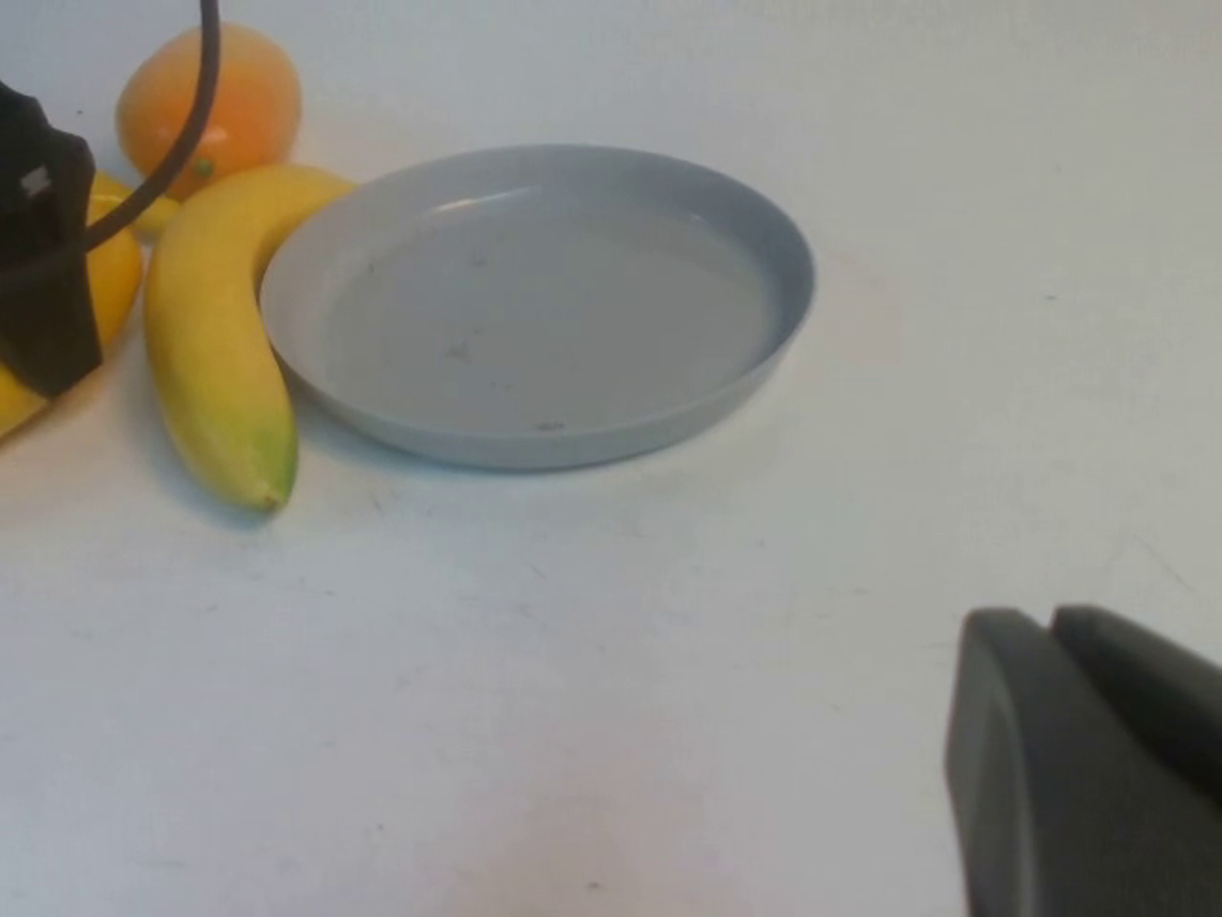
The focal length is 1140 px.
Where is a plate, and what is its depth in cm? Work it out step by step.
Location: (537, 308)
Edge pixels: (262, 308), (808, 308)
Size in the image = 808 − 262 = 546 px
Actual size ≈ 16.5 cm
Depth = focal length × actual size ÷ size in the image = 1140 × 16.5 ÷ 546 = 34.5 cm
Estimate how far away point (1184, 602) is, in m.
0.283
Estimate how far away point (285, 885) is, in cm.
22.8
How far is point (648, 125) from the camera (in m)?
0.482
